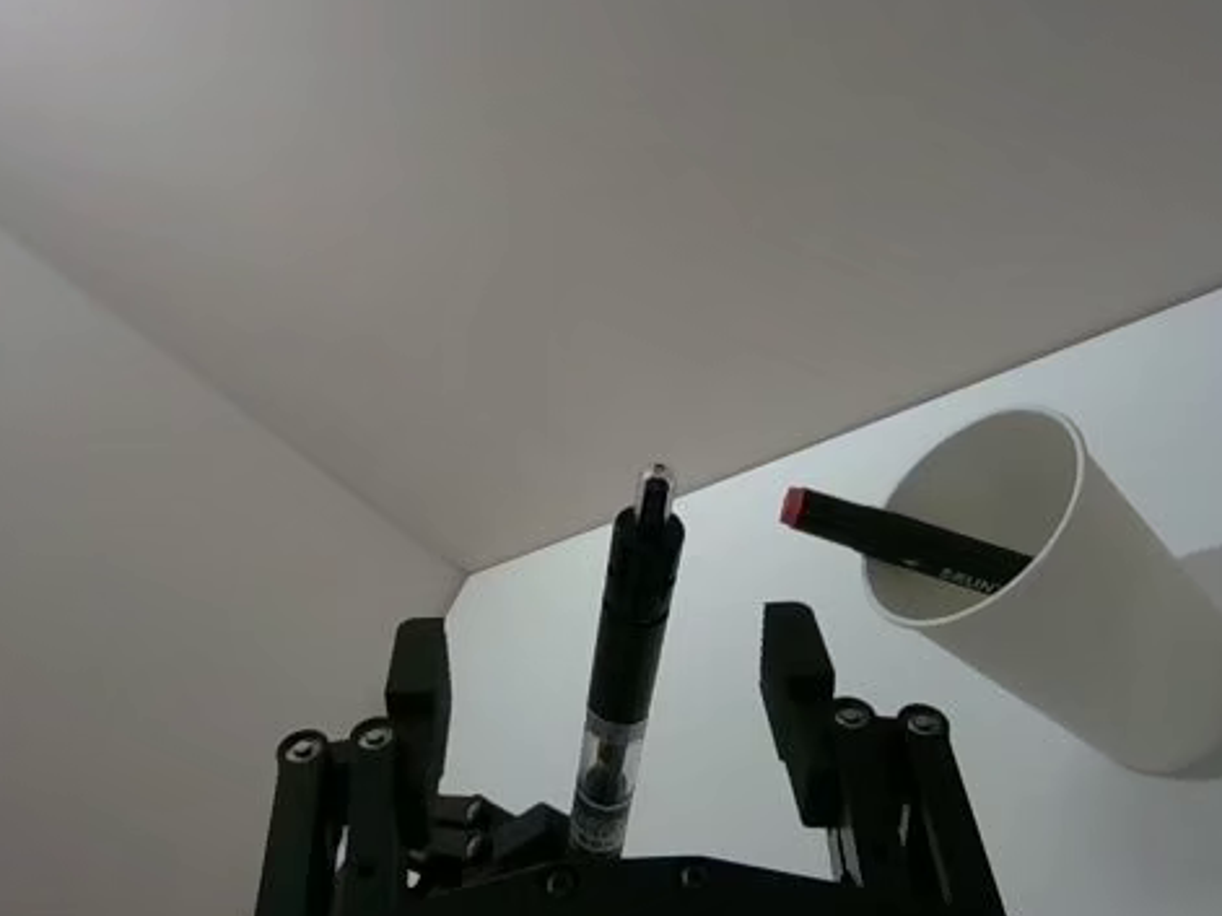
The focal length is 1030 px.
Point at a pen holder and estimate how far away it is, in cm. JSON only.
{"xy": [1101, 634], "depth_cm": 30.7}
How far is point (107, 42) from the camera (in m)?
0.69
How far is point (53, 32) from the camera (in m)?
0.71
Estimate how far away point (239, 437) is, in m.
0.97
